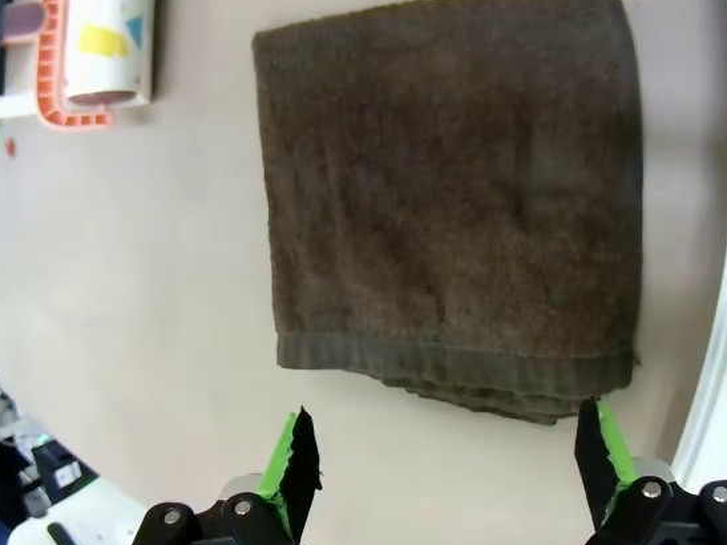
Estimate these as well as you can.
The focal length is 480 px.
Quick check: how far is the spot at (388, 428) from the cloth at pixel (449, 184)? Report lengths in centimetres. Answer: 12 cm
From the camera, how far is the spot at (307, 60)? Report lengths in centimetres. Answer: 20 cm
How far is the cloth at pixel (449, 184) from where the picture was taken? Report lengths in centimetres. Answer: 18 cm
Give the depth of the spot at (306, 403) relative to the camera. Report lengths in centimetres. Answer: 25 cm
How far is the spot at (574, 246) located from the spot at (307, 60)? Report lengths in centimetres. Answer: 14 cm
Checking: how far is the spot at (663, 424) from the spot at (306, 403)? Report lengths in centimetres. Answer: 17 cm
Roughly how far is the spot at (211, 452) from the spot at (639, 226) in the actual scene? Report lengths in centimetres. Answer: 29 cm
